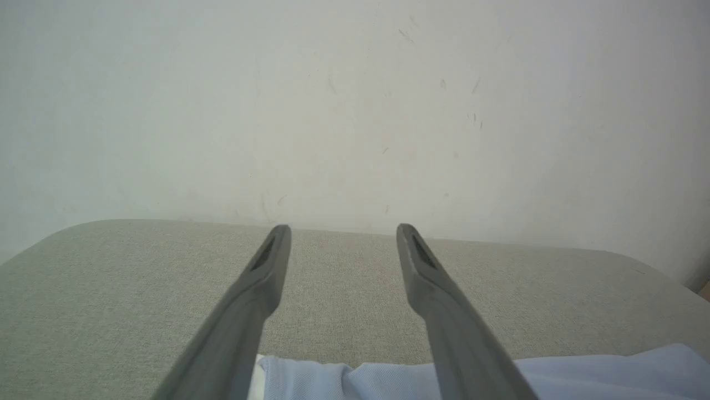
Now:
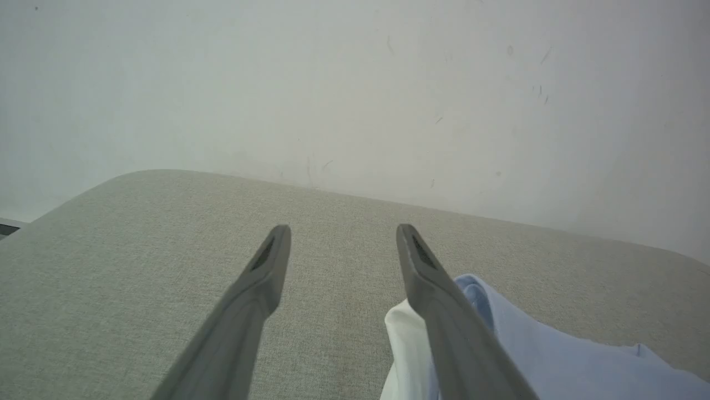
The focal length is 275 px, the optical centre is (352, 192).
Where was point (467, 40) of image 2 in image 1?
[404, 75]
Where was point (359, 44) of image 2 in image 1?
[302, 83]
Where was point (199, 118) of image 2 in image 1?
[142, 162]
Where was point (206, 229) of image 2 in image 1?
[145, 290]
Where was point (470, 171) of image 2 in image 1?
[421, 195]
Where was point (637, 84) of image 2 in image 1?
[559, 105]
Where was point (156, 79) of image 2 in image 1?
[93, 126]
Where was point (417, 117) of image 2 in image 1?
[366, 148]
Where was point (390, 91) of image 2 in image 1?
[337, 125]
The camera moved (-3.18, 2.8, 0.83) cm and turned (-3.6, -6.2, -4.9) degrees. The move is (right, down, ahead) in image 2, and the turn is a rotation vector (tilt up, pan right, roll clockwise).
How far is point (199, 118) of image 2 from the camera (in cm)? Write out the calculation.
Same point in image 1: (142, 162)
Lens distortion: small
Without the rotation = (142, 162) rotated by (3.6, 6.2, 4.9) degrees = (188, 132)
Parallax in y = 132 - 118 = 14 px
Pixels from centre = 132 - 192 = -60 px
Depth = (focal length · move down - pixels from centre · move ahead) / parallax = (275 · 2.8 - (-60) · 0.83) / 14 = (770 - (-49.8)) / 14 = 819.8 / 14 = 58.6 cm
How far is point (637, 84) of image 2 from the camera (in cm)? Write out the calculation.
Same point in image 1: (559, 105)
Lens distortion: too large to triangulate
Depth ≈ 47.1 cm
